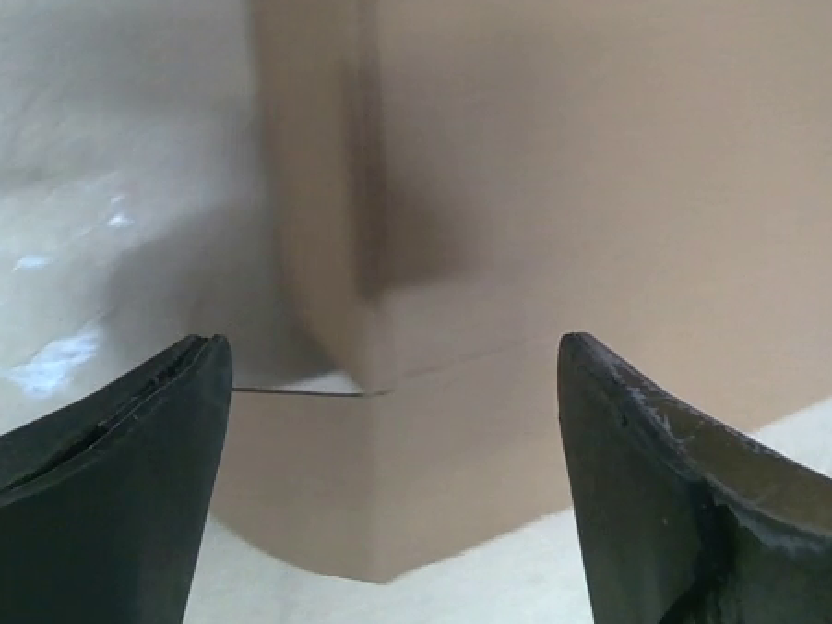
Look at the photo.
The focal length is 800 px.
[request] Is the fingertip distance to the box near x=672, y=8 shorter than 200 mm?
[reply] Yes.
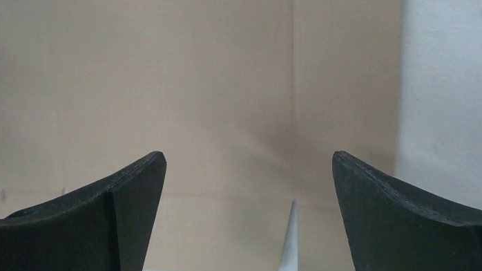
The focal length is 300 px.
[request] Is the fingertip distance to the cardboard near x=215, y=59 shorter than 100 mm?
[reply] Yes.
